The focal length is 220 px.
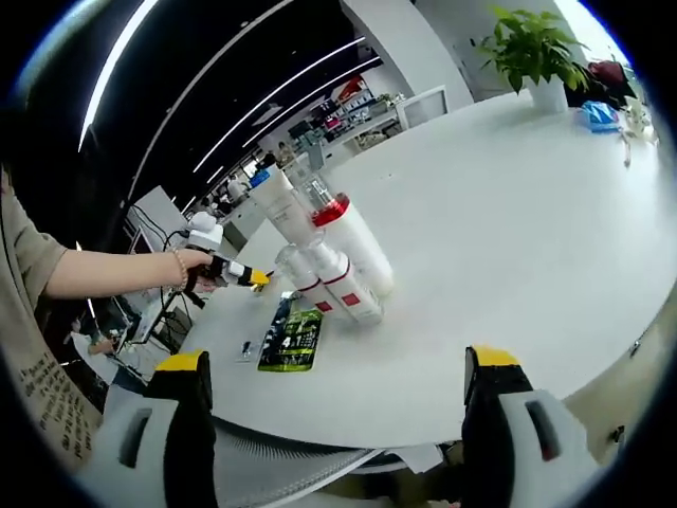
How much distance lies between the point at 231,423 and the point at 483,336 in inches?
13.10

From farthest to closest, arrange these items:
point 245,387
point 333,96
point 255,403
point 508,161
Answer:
point 333,96 → point 508,161 → point 245,387 → point 255,403

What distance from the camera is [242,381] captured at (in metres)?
0.28

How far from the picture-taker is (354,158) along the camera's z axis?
1054 mm

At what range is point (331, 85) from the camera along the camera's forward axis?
14.380 ft

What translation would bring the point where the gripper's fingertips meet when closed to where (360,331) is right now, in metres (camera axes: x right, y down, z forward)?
(0.016, 0.034, 0.117)

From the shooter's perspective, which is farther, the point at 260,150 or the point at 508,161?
the point at 260,150

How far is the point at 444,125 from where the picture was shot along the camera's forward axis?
27.65 inches

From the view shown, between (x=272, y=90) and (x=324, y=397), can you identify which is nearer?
(x=324, y=397)

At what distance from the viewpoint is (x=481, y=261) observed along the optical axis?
0.21 meters

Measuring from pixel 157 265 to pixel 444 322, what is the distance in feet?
1.33

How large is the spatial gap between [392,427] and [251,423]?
18.6 centimetres

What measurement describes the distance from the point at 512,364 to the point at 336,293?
6.67 inches

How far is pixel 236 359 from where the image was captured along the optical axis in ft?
1.11

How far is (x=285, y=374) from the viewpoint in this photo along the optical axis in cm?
25.3

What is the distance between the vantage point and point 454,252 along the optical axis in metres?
0.25

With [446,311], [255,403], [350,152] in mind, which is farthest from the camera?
[350,152]

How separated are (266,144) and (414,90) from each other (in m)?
4.25

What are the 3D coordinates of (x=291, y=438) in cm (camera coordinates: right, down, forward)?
(-4.7, 19.3, 17.0)

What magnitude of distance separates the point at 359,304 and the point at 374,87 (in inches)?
237.59

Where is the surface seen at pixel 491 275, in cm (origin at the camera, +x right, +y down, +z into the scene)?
(16.1, 2.3, 19.0)

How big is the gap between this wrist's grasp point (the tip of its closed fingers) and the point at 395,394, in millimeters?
86

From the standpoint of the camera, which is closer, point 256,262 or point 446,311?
point 446,311

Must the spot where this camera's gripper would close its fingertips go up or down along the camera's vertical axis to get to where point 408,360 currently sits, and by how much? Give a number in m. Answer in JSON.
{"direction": "down", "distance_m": 0.043}

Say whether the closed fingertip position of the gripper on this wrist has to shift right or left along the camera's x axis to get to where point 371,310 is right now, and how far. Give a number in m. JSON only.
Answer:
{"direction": "right", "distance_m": 0.026}

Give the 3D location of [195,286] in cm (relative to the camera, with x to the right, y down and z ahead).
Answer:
(-26.2, 6.0, 35.1)

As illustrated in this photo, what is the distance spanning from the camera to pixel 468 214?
0.28 m
